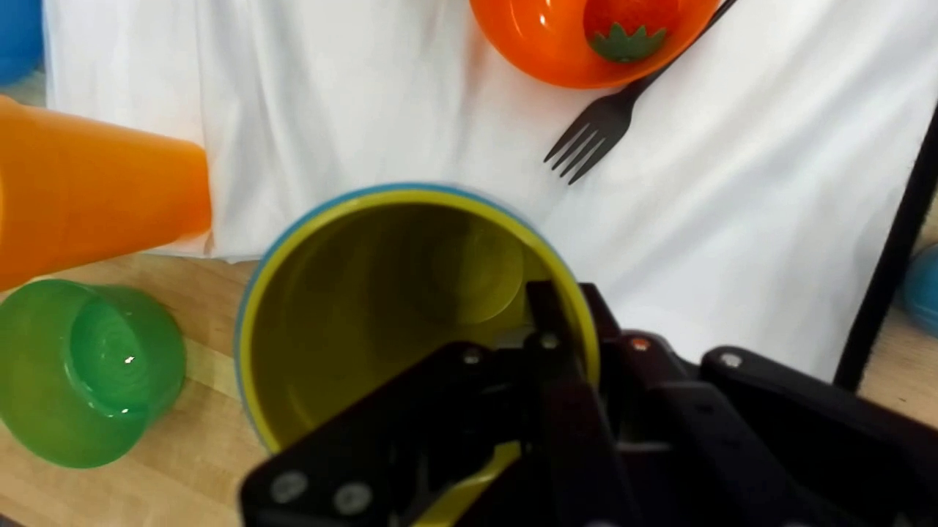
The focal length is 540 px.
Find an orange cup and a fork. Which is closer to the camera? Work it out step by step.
Orange cup: pixel (111, 191), depth ≈ 24.6 cm
Fork: pixel (601, 124), depth ≈ 29.6 cm
Comparison: 24.6 < 29.6
Closer to the camera: orange cup
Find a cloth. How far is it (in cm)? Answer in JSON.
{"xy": [696, 220], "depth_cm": 29.4}
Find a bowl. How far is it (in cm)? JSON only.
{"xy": [535, 44], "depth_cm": 28.7}
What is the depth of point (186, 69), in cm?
33.4
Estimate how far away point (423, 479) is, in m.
0.103
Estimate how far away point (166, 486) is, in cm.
38.2
